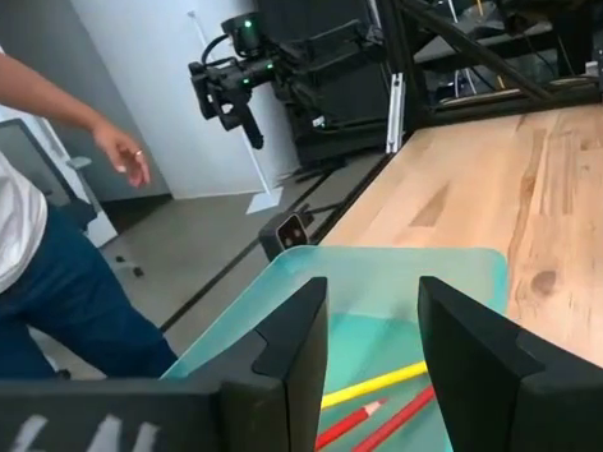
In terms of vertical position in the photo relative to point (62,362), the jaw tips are further up.
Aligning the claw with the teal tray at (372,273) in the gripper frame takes 1.6 cm to the right and 10.2 cm down.
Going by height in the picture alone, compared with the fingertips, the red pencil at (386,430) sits lower.
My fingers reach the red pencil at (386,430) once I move 1.8 cm to the right, 15.3 cm down and 9.6 cm forward.
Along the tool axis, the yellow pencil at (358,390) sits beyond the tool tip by 12.9 cm.
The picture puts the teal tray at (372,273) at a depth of 33.6 cm.
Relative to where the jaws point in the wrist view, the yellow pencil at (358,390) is 15.2 cm down.
